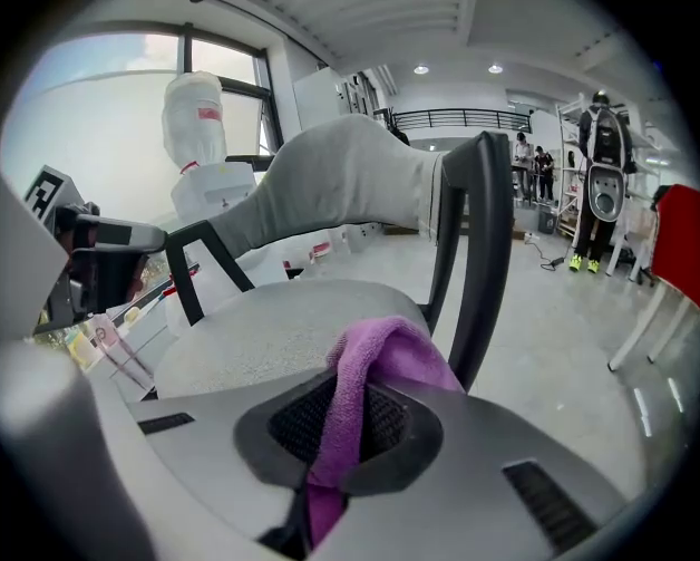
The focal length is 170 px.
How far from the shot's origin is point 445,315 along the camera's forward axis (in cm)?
79.7

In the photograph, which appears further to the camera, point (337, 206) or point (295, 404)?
point (337, 206)

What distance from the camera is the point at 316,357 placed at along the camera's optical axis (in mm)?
180

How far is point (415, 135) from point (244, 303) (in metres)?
6.647

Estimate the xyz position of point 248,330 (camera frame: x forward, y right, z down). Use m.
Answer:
(0.240, -0.165, 0.081)

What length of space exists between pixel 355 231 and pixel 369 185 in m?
1.372

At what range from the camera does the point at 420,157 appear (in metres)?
0.203

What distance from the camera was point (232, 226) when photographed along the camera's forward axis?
0.355 metres

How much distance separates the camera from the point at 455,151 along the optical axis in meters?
0.108

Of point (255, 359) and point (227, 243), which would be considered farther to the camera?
point (227, 243)

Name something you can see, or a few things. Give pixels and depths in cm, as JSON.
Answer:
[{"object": "purple cloth", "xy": [348, 389], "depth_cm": 8.8}, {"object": "seat", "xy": [271, 338], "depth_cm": 21.7}]

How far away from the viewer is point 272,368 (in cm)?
17.1

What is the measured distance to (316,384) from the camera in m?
0.082

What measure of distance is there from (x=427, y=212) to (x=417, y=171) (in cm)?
6.5

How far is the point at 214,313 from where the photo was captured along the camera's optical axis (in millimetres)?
307

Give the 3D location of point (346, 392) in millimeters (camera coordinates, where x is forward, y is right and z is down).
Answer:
(88, -2, 65)

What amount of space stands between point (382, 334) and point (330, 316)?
0.154m

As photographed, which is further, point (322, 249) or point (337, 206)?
point (322, 249)
